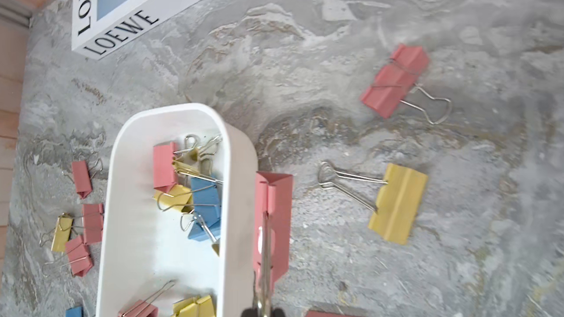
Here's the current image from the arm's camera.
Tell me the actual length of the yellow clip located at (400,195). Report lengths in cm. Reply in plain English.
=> 5.0 cm, roughly.
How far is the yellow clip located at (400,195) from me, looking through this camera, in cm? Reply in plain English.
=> 21.0 cm or so.
